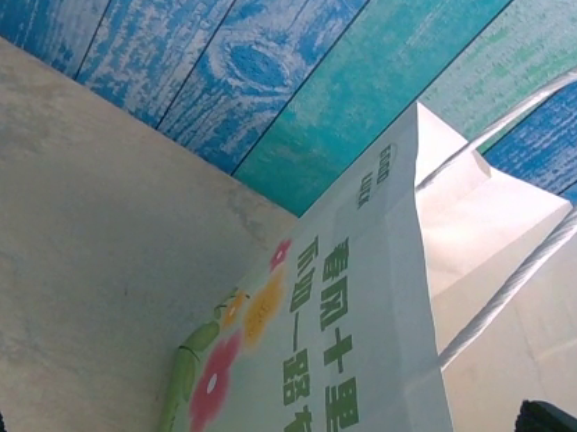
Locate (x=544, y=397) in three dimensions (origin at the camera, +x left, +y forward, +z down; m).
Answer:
(-0.126, 0.269, 0.090)

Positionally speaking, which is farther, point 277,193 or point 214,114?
point 277,193

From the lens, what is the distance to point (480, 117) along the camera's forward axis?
53.9 centimetres

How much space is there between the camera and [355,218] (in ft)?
0.81

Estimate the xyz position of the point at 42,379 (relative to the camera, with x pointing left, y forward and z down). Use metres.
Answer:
(0.162, 0.342, 0.108)

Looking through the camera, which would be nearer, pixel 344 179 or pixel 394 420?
pixel 394 420

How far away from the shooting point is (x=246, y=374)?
0.27 m

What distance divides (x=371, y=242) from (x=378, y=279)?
0.076 ft

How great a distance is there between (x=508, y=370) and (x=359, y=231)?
0.13 metres

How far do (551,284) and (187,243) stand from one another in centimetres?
30.4

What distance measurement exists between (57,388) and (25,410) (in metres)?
0.03

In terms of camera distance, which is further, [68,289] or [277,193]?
[277,193]

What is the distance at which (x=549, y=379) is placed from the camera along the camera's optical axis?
0.891 feet

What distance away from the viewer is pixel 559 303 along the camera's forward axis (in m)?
0.28

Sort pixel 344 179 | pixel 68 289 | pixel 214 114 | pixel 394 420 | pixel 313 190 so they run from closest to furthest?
pixel 394 420 < pixel 344 179 < pixel 68 289 < pixel 214 114 < pixel 313 190

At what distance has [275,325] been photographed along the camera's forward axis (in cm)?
26.5

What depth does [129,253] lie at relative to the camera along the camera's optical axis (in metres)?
0.45

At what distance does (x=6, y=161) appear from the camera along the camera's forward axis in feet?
1.40

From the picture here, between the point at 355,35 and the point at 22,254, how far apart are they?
0.34 m

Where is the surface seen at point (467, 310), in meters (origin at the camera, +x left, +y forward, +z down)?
(-0.108, 0.331, 0.057)

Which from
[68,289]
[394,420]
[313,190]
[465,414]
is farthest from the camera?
[313,190]

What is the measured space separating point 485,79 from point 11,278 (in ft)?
1.44

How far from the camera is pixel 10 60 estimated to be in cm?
49.7
